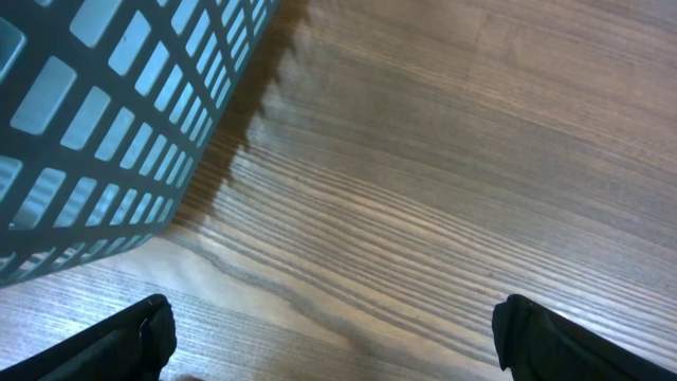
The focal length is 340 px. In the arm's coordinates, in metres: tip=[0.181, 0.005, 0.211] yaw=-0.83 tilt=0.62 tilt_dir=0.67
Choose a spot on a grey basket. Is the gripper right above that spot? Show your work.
Grey basket: at (121, 68)
Where the gripper would land: (325, 266)
Error right in the picture ≈ -0.093 m
Error up in the picture ≈ 0.094 m
Picture right, in the arm's axes = (cos(yaw), sin(yaw)) = (cos(-0.83), sin(-0.83)) = (0.675, -0.738)
Picture up, in the arm's axes = (-sin(yaw), cos(yaw)) = (0.738, 0.675)
Move = error right × picture right + error up × picture up = -0.093 × (0.675, -0.738) + 0.094 × (0.738, 0.675) = (0.007, 0.132) m
Goal = tip + move = (0.181, 0.005) + (0.007, 0.132) = (0.188, 0.137) m
Length of the move = √(0.007² + 0.132²) = 0.132 m
Lined up (within 0.02 m)? 0.132 ≥ 0.02, so no
